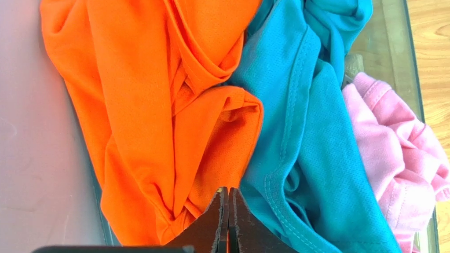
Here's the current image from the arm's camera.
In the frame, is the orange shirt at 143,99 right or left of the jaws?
left

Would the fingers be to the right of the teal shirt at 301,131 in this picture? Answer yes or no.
no

